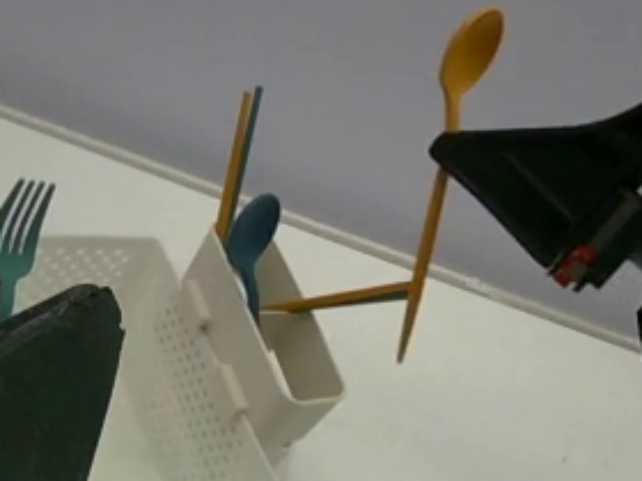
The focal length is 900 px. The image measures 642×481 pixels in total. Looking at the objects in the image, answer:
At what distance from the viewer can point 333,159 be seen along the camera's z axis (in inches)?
32.44

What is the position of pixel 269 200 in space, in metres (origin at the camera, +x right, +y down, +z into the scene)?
(-0.027, -0.022, 0.490)

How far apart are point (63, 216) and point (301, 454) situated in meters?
0.26

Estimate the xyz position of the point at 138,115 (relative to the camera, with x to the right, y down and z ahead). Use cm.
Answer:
(-15.8, -11.0, 80.0)

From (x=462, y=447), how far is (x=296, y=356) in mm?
240

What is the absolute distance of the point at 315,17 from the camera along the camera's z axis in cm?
73.8

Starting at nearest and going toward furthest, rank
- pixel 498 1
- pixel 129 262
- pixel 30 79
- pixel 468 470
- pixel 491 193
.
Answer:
pixel 491 193, pixel 129 262, pixel 468 470, pixel 498 1, pixel 30 79

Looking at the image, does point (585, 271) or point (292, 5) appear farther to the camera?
point (292, 5)

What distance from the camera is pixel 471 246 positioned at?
88.2 centimetres

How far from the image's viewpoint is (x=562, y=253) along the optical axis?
369 mm

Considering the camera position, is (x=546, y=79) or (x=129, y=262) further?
(x=546, y=79)

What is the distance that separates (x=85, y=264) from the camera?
55.7 cm

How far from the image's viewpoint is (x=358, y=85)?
0.78 m

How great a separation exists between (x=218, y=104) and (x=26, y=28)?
16.6cm

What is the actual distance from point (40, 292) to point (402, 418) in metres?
0.29

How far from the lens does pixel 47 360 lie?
0.12m

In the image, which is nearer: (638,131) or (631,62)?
(638,131)

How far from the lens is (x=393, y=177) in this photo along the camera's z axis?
2.741ft

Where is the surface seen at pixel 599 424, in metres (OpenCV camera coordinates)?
(0.251, 0.166, 0.794)

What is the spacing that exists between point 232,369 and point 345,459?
175 millimetres

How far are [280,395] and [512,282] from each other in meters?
0.49

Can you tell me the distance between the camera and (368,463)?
0.64 meters

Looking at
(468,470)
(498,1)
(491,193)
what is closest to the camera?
(491,193)
